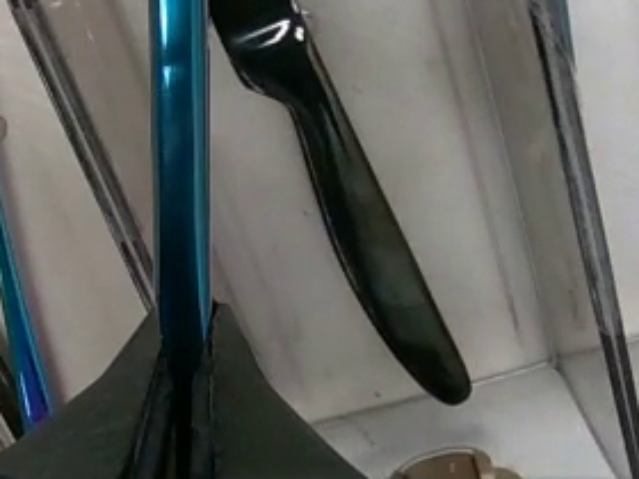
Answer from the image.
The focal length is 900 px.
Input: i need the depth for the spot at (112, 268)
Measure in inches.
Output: About 9.0 in
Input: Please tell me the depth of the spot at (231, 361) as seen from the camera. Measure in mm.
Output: About 112 mm
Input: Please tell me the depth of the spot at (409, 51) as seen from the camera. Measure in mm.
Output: About 208 mm
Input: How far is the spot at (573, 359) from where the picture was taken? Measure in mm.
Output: About 244 mm
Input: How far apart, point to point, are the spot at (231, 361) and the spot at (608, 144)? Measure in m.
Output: About 0.141 m
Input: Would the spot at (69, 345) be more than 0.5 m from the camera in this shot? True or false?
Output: False
